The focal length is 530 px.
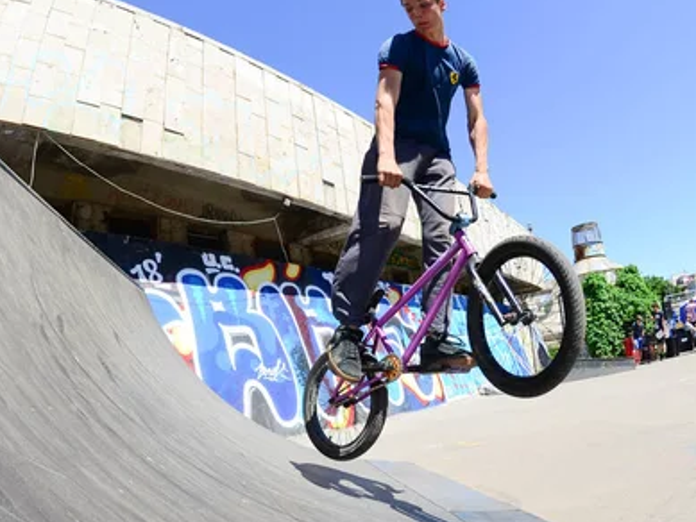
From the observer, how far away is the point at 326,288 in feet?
40.4

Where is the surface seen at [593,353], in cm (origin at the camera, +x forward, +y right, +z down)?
(3390, 1490, 571)

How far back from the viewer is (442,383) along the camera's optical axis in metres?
12.9

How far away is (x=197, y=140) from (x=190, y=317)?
3.26 m

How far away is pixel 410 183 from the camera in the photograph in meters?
2.73

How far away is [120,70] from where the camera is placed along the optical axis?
9.31m

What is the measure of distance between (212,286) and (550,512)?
8433 mm

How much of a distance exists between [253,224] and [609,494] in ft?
34.8

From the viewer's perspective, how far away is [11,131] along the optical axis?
27.1ft

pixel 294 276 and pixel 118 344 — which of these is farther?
pixel 294 276

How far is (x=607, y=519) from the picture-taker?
6.80 feet

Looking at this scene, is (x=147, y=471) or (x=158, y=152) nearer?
(x=147, y=471)

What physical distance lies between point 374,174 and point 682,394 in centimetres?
357

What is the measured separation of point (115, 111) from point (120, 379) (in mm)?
8117

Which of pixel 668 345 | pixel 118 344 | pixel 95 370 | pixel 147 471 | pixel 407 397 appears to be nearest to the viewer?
pixel 147 471

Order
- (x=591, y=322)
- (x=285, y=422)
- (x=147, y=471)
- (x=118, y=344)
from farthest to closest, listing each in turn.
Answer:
(x=591, y=322)
(x=285, y=422)
(x=118, y=344)
(x=147, y=471)

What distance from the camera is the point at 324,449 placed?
2.97m

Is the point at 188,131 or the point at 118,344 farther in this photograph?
the point at 188,131

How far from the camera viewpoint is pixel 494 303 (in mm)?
2530

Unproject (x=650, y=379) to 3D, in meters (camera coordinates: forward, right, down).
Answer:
(6.86, 3.70, 1.48)

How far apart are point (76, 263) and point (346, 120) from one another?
1108 cm

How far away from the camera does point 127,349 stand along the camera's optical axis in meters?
2.66

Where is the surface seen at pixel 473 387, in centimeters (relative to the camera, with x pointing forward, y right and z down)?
(1430, 328, 336)
